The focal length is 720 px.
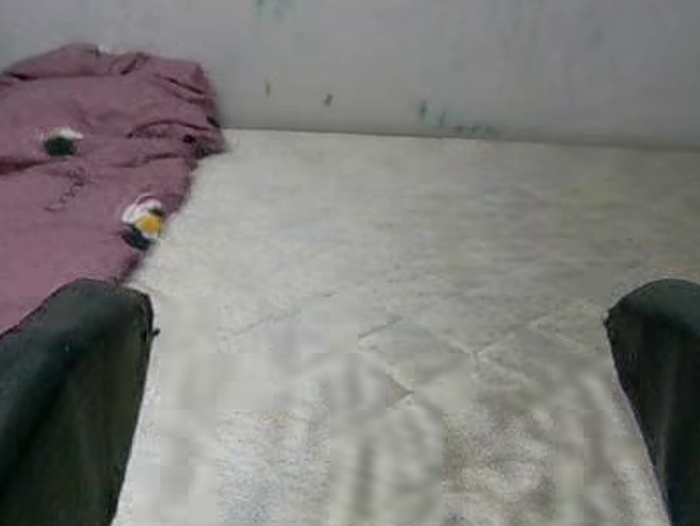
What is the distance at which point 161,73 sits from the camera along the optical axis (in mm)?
1316

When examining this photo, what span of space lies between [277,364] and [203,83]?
0.776 metres

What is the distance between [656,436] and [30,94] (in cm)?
133.5

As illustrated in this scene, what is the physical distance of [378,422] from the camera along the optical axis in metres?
0.680

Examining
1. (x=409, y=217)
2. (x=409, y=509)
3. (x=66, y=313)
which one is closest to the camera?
(x=66, y=313)

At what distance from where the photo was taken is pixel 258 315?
0.832m

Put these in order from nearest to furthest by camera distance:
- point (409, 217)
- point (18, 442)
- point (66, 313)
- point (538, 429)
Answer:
point (18, 442)
point (66, 313)
point (538, 429)
point (409, 217)

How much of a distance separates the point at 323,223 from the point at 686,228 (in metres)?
0.545

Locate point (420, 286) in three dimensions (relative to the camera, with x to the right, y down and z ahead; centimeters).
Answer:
(8.8, 3.0, 90.3)

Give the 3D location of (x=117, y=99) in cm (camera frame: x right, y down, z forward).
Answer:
(-40.9, -28.6, 124.6)

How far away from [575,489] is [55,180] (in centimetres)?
84.0

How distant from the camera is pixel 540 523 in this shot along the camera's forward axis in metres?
0.585

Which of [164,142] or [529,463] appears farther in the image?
[164,142]

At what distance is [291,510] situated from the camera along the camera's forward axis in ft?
1.918

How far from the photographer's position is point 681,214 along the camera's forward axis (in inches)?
44.72

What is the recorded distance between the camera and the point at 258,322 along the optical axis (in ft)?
2.693

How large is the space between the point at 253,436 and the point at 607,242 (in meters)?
0.623

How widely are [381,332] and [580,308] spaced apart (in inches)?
9.97

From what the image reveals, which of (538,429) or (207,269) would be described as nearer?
(538,429)

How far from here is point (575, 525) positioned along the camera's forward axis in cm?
58.4

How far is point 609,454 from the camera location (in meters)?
0.658

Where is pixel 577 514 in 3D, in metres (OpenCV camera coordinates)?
(0.186, 0.206, 0.594)
